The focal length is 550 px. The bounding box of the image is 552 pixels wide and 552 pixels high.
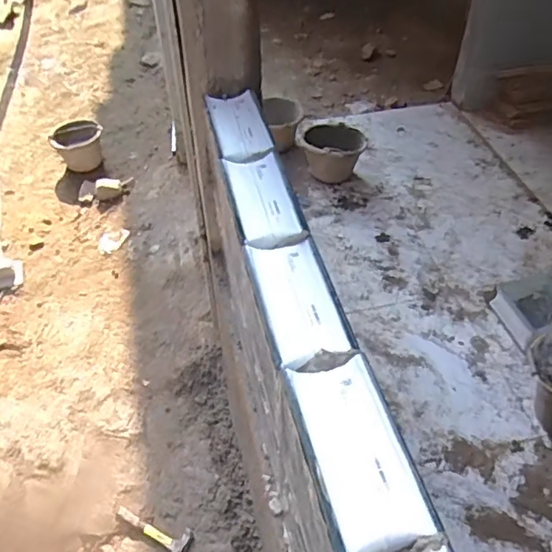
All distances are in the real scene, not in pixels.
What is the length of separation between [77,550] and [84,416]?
373 mm

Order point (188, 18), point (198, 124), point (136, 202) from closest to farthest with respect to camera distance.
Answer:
point (188, 18) < point (198, 124) < point (136, 202)

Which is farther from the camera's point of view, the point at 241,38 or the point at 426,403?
the point at 426,403

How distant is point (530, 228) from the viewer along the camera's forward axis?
1.970m

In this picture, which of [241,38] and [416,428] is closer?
[241,38]

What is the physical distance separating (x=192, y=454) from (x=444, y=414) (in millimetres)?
708

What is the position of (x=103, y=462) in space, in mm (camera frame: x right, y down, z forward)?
(-488, 528, 1545)

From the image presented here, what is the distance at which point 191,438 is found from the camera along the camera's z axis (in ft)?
5.222

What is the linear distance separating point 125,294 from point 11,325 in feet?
1.297

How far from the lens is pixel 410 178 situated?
2.174 m

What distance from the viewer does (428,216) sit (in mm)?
2025

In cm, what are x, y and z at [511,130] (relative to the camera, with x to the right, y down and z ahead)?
(103.6, -64.0, 239.6)

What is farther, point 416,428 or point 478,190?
point 478,190

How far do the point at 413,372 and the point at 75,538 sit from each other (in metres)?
1.011

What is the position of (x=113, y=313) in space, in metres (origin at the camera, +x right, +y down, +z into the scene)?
(-0.574, 0.131, 1.922)

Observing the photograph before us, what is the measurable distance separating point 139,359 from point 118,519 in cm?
50.8

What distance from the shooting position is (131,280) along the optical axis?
2.027m

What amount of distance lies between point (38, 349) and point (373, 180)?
138.8 centimetres

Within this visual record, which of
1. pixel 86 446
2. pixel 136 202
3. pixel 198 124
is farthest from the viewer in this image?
pixel 136 202

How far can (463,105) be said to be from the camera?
8.196 ft

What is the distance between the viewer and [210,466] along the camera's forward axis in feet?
4.961

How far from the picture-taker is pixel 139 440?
5.232 feet

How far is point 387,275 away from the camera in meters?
1.813
